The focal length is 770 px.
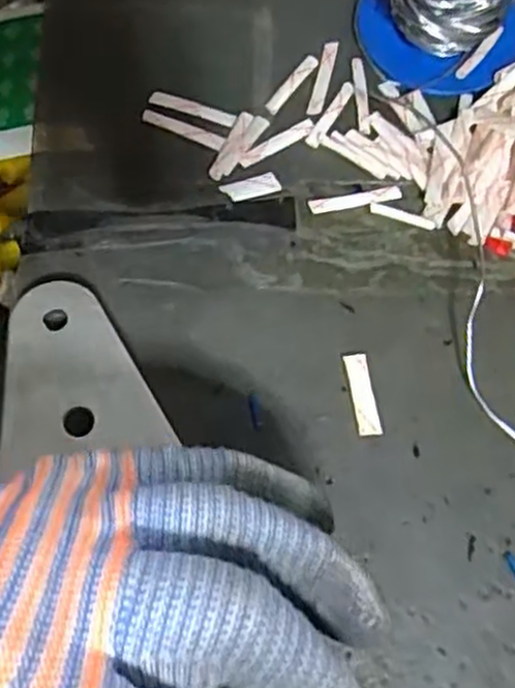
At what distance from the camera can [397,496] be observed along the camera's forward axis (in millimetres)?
250

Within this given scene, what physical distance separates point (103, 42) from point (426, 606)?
0.236m

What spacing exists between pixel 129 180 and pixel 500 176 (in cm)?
13.5

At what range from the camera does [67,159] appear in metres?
0.281

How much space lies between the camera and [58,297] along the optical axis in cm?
25.1

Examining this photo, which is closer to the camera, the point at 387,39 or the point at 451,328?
the point at 451,328

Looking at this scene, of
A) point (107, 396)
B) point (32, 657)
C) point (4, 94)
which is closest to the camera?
point (32, 657)

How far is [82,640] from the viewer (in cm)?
13.8

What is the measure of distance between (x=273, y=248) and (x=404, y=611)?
12.6 cm

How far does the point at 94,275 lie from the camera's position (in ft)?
0.865

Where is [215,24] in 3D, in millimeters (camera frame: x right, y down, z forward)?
(-17, -128, 303)

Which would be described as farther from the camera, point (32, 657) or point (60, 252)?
point (60, 252)

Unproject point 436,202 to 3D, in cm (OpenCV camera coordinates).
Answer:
(6.5, -5.2, 28.0)

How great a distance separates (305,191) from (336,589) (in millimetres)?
158

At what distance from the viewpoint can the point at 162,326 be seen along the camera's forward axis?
264mm

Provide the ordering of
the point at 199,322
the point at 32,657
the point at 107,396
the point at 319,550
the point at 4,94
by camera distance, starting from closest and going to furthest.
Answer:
the point at 32,657 < the point at 319,550 < the point at 107,396 < the point at 199,322 < the point at 4,94

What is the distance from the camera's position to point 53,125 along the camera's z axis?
0.285m

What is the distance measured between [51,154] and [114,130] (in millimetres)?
25

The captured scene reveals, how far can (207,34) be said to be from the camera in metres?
0.302

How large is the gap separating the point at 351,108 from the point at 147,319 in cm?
11.5

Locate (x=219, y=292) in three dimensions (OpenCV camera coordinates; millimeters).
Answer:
(-13, -18, 266)

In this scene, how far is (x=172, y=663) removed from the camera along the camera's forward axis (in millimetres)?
144

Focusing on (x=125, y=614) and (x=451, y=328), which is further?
(x=451, y=328)
